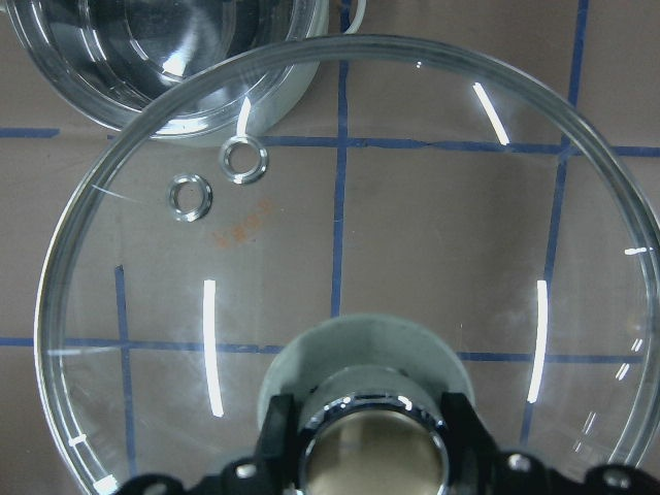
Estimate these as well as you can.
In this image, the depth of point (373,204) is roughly 20.6 inches.
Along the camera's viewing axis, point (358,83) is 19.5 inches out.
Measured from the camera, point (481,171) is 20.2 inches away.
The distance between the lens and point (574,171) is 20.2 inches.
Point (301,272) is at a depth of 21.2 inches.
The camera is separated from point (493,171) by 20.2 inches.
